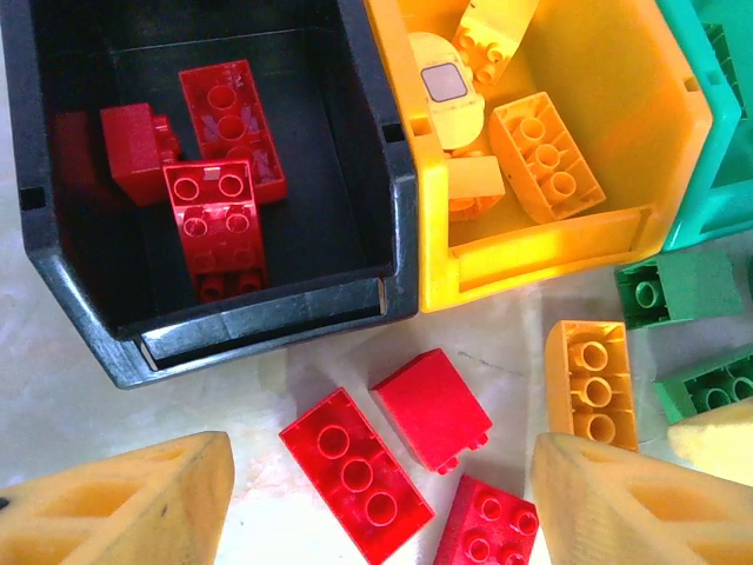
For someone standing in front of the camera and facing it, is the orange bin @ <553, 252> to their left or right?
Left
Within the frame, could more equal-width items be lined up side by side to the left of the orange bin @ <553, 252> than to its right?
Yes
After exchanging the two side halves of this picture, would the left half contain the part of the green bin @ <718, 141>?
Yes
